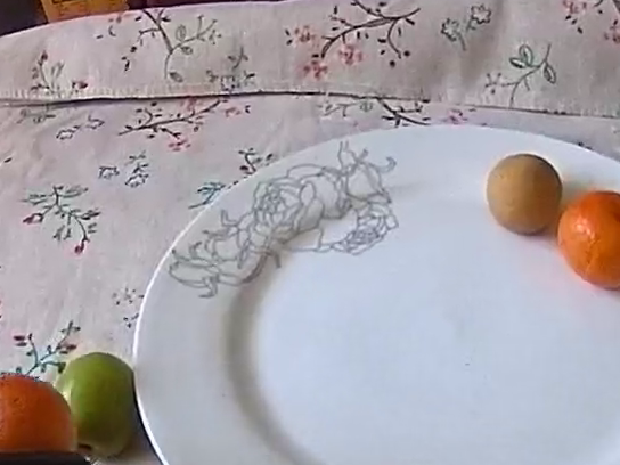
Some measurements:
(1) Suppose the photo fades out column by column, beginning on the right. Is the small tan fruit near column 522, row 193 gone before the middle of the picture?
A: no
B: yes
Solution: B
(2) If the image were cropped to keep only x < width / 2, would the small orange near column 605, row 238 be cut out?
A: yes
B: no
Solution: A
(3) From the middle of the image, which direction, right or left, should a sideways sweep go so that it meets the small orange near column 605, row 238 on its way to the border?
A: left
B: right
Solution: B
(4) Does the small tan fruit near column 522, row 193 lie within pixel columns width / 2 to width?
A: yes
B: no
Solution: A
